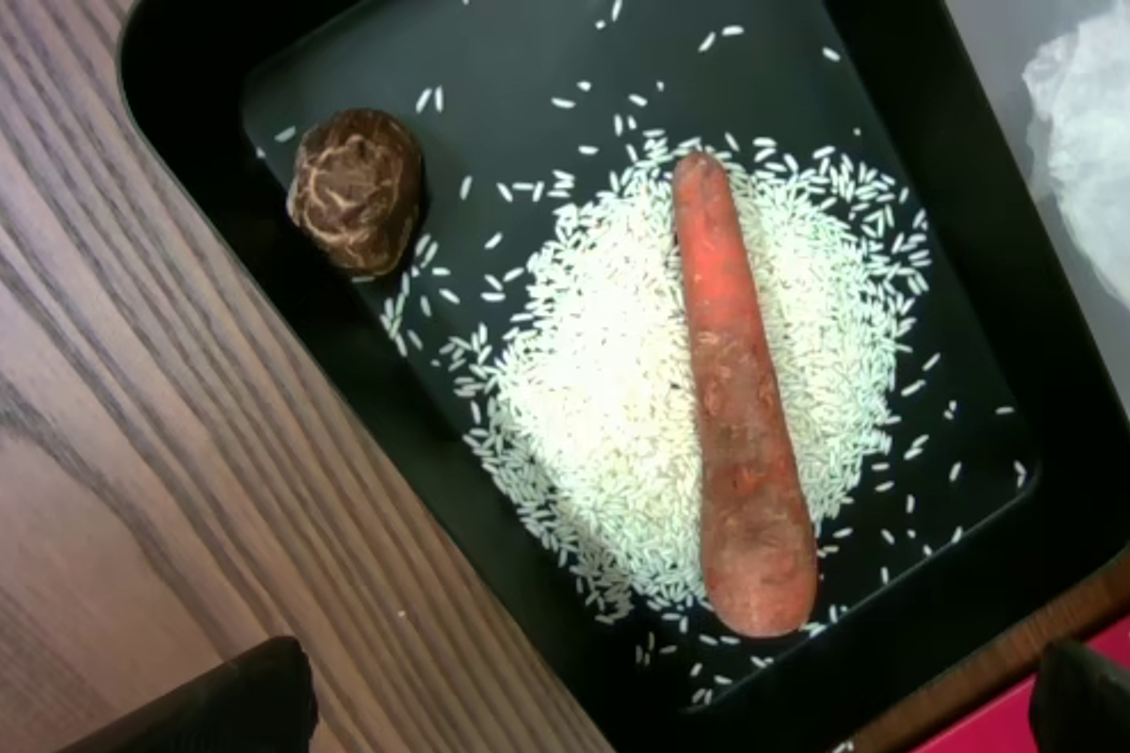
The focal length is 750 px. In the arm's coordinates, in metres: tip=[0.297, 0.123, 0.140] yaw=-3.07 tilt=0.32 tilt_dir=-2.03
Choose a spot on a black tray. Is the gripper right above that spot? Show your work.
Black tray: pixel (216, 94)
Going straight down, the gripper lands at: (600, 435)
Gap right in the picture: about -0.102 m
Gap up in the picture: about 0.098 m
Picture right, in the arm's axes = (cos(yaw), sin(yaw)) = (cos(-3.07), sin(-3.07)) = (-0.997, -0.072)
Picture up, in the arm's axes = (-sin(yaw), cos(yaw)) = (0.072, -0.997)
Move = gap right * picture right + gap up * picture up = -0.102 * (-0.997, -0.072) + 0.098 * (0.072, -0.997) = (0.109, -0.090) m
New position = tip + move = (0.297, 0.123) + (0.109, -0.090) = (0.406, 0.033) m
Length of the move = sqrt(0.109^2 + (-0.090)^2) = 0.141 m
Lined up (within 0.02 m)? 0.141 >= 0.02, so no
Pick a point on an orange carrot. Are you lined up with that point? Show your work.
Orange carrot: pixel (760, 573)
Going straight down, the gripper lands at: (600, 435)
Gap right in the picture: about 0.045 m
Gap up in the picture: about -0.035 m
Picture right, in the arm's axes = (cos(yaw), sin(yaw)) = (cos(-3.07), sin(-3.07)) = (-0.997, -0.072)
Picture up, in the arm's axes = (-sin(yaw), cos(yaw)) = (0.072, -0.997)
Move = gap right * picture right + gap up * picture up = 0.045 * (-0.997, -0.072) + (-0.035) * (0.072, -0.997) = (-0.047, 0.032) m
New position = tip + move = (0.297, 0.123) + (-0.047, 0.032) = (0.250, 0.155) m
Length of the move = sqrt((-0.047)^2 + 0.032^2) = 0.057 m
Lined up (within 0.02 m)? 0.057 >= 0.02, so no
